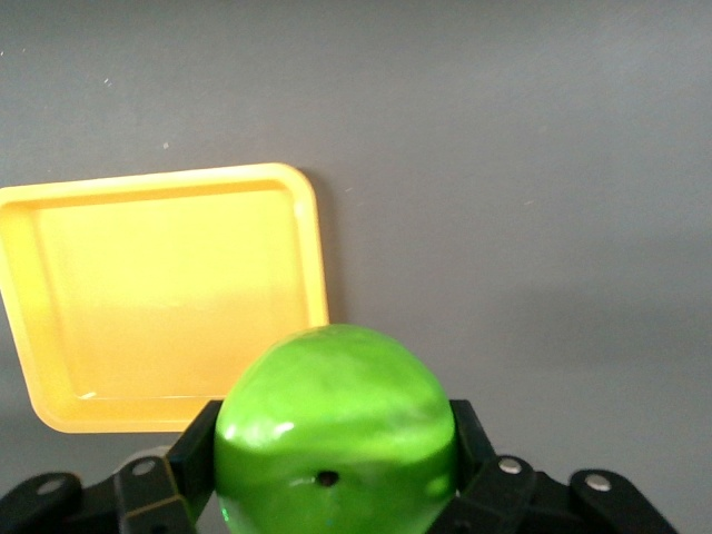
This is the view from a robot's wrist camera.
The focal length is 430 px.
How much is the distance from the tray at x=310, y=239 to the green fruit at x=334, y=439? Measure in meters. 0.282 m
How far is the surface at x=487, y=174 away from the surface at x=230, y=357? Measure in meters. 0.318 m
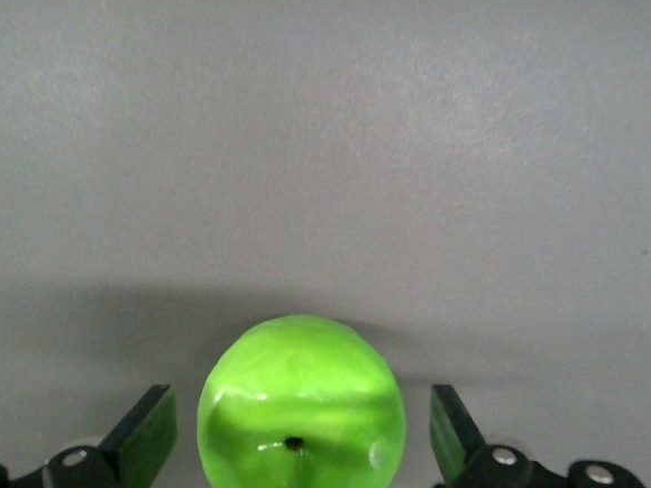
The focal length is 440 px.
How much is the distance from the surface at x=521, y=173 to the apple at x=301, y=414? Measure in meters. 0.151 m
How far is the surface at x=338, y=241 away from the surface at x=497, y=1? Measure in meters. 0.134 m
